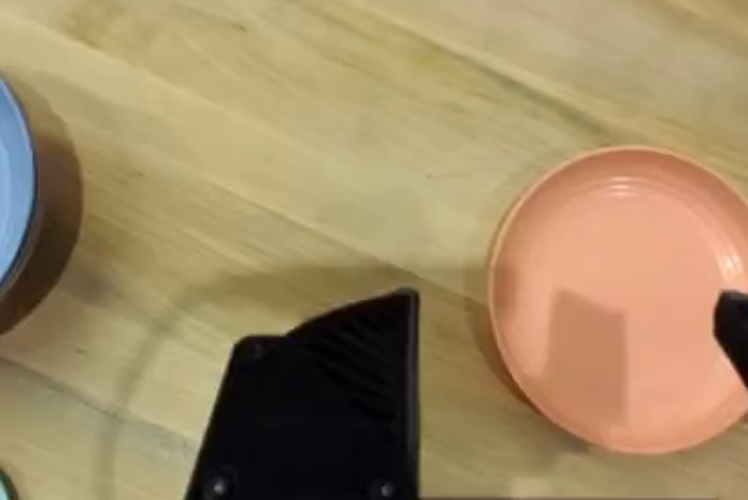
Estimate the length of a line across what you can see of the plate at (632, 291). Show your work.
Real size ≈ 17.7 cm
Edges: (586, 438), (674, 155)
Apparent size = √((674 - 586)² + (438 - 155)²) = 296 px
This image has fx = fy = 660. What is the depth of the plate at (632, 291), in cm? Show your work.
Distance = focal length · real size / apparent size = 660 · 17.7 / 296 = 39.5 cm
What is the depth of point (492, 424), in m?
0.39
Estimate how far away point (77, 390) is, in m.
0.37
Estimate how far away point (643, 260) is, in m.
0.41
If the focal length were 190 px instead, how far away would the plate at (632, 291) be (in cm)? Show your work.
Distance = focal length · real size / apparent size = 190 · 17.7 / 296 = 11.4 cm
